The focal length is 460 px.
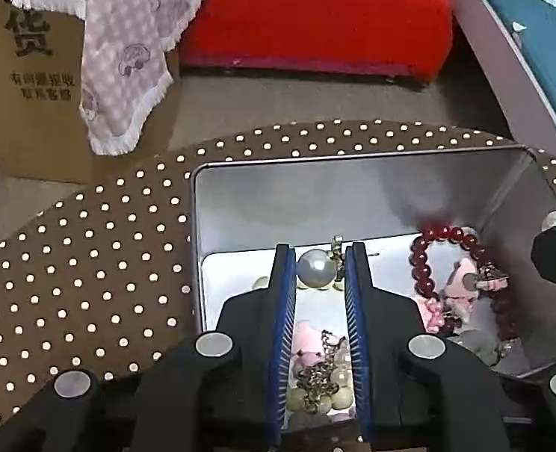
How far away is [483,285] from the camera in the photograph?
8.14 inches

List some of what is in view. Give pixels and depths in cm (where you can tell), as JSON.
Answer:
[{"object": "polka-dot table", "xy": [83, 277], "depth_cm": 20.8}, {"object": "open metal tin", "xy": [516, 180], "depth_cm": 19.1}, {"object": "pearl earring", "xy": [314, 267]}]

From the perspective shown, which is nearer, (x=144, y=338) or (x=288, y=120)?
(x=144, y=338)

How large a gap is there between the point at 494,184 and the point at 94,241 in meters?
0.20

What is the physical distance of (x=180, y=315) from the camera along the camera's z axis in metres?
0.20

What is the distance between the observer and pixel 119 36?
627 mm

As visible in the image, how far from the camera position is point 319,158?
0.17 m

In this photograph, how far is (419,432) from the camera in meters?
0.07

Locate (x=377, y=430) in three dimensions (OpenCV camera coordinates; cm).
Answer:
(1.5, 3.4, 6.9)

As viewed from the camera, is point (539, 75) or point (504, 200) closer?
point (504, 200)

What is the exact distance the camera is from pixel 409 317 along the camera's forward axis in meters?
0.09

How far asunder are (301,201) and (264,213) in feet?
0.05

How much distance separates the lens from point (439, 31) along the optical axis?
1.16 m

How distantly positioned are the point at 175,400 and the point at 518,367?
181 mm

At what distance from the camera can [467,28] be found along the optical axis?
1.10 m

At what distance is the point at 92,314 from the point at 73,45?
730 millimetres

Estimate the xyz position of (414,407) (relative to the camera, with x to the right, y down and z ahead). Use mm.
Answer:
(22, 31, 71)

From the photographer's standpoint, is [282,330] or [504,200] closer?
[282,330]
